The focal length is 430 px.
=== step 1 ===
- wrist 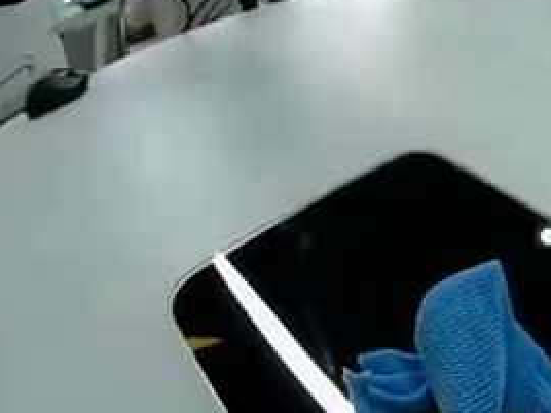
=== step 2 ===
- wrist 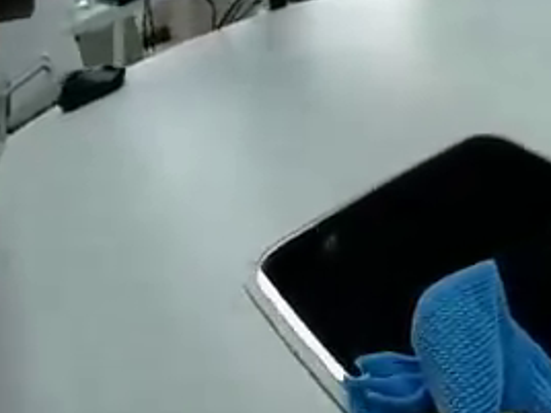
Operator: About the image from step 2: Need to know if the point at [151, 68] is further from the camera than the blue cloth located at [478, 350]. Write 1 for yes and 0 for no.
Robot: 1
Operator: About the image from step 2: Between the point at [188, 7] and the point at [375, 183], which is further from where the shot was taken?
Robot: The point at [188, 7].
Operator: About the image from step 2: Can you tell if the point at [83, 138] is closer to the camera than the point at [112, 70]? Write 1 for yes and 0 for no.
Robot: 1
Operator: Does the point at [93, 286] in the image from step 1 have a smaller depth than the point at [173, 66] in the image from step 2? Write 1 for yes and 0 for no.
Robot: 1
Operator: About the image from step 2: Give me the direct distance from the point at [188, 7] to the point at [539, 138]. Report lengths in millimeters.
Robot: 3851 mm.
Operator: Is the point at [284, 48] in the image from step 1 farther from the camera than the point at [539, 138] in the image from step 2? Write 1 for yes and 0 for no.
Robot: 1
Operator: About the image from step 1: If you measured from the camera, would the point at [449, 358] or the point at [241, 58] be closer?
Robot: The point at [449, 358].
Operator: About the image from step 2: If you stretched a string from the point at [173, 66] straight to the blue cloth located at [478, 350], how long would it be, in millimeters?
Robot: 505 mm.
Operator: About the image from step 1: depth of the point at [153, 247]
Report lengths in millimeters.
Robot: 233 mm.
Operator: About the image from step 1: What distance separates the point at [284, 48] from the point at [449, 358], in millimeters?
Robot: 402 mm.
